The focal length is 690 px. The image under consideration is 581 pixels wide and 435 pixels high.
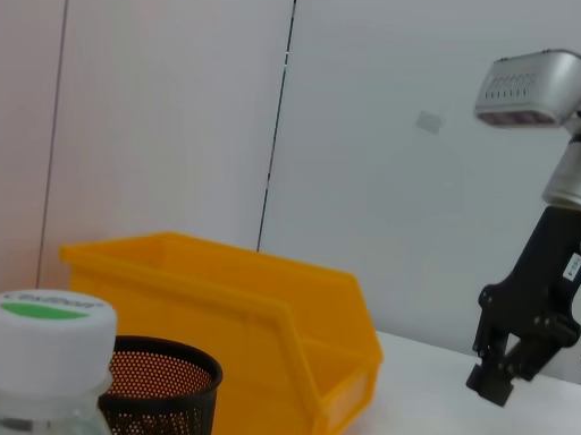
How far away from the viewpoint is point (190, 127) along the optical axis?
28.36 inches

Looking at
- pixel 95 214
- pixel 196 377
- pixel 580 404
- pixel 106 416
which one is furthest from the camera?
pixel 580 404

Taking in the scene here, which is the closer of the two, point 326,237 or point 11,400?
point 11,400

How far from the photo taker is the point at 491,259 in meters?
0.825

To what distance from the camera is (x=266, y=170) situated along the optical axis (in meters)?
0.910

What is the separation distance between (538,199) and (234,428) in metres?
0.496

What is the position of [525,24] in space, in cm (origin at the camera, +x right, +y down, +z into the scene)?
(26.6, -21.9, 79.1)

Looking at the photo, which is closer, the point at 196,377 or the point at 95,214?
the point at 196,377

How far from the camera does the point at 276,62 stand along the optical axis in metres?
0.876

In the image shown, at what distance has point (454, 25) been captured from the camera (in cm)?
81.9

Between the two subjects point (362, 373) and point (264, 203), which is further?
point (264, 203)

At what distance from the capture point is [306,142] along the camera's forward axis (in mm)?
896

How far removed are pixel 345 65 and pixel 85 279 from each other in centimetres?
49.4

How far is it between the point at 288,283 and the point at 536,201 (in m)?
0.375

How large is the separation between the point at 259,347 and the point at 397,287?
0.455m

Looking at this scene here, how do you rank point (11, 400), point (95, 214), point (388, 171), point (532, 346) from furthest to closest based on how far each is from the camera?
point (388, 171)
point (95, 214)
point (532, 346)
point (11, 400)

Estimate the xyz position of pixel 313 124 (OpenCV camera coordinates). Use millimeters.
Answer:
(30, -121, 891)

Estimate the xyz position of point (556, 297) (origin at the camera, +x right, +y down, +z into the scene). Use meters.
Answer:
(0.185, 0.056, 0.486)

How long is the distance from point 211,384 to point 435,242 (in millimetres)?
560

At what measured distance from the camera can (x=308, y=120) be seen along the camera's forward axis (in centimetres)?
89.3

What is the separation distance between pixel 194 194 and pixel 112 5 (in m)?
0.237

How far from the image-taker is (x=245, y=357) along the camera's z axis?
44.8cm

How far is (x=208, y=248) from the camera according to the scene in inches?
23.57
